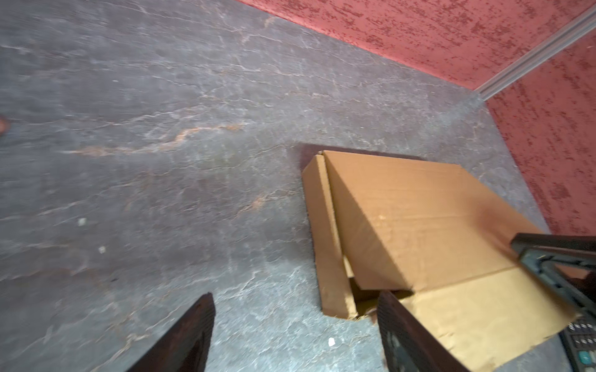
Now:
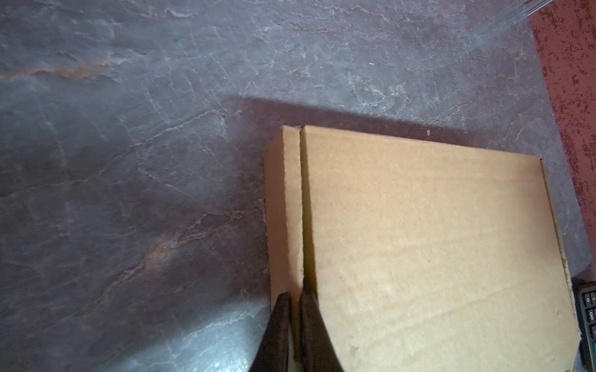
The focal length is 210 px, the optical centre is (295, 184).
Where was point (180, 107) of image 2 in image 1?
[268, 142]
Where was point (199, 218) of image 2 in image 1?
[274, 190]
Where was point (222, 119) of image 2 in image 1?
[285, 149]
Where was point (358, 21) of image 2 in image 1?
[353, 106]
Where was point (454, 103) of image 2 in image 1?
[421, 151]
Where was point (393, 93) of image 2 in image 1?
[376, 143]
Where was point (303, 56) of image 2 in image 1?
[323, 123]
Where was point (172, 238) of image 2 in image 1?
[263, 197]
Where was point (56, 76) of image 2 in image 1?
[226, 128]
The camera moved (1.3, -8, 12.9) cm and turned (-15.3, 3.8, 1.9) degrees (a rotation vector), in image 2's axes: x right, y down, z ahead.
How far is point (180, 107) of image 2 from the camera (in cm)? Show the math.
Same point in image 1: (268, 142)
Lens distortion: small
With the camera's turn undone = (268, 142) rotated by (15.3, -3.8, -1.9) degrees = (248, 79)
Shift in x = 248 - 180 = 68 px
Pixels from centre = 248 - 295 = -47 px
Depth = (focal length · move right - pixels from centre · move ahead) / shift = (210 · 1.3 - (-47) · 12.9) / 68 = (273 - (-606.3)) / 68 = 879.3 / 68 = 12.9 cm
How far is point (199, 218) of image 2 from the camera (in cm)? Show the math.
Same point in image 1: (274, 190)
Lens distortion: small
With the camera's turn undone = (274, 190) rotated by (15.3, -3.8, -1.9) degrees = (258, 134)
Shift in y = 134 - 218 = -84 px
Pixels from centre = 134 - 184 = -50 px
Depth = (focal length · move down - pixels from centre · move ahead) / shift = (210 · (-8) - (-50) · 12.9) / (-84) = (-1680 - (-645)) / (-84) = -1035 / (-84) = 12.3 cm
